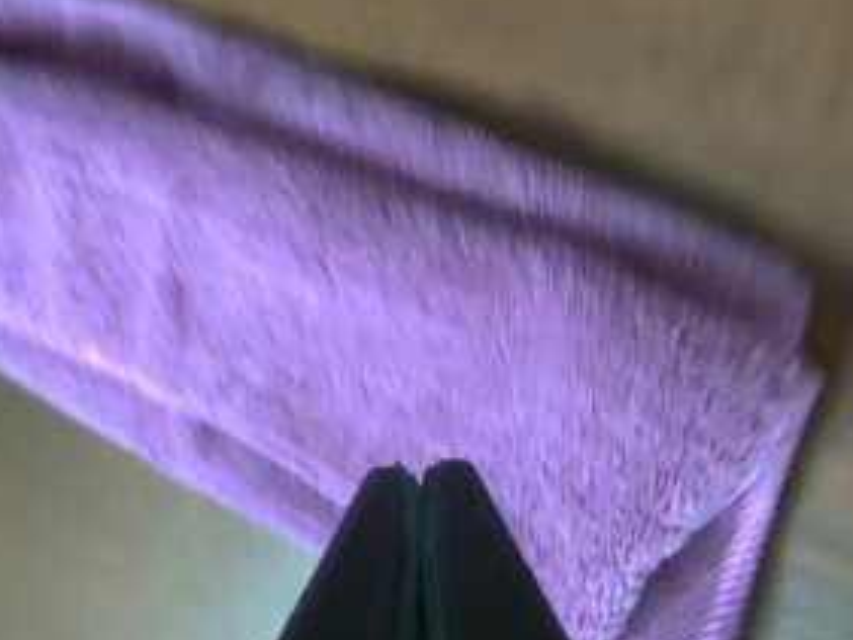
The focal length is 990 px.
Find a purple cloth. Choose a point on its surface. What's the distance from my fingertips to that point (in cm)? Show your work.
Where the fingertips would meet: pixel (404, 538), depth ≈ 9.5 cm
Purple cloth: pixel (283, 274), depth ≈ 23.0 cm
Forward = object depth − fingertip depth = 23.0 − 9.5 = 13.5 cm
Right of the fingertips ≈ -2.8 cm
Down from the fingertips ≈ -1.2 cm
Distance = √(forward² + right² + down²) = √(13.5² + (-2.8)² + (-1.2)²) = 13.8 cm
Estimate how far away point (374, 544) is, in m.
0.076
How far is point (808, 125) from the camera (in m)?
0.197
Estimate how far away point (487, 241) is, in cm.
20.6
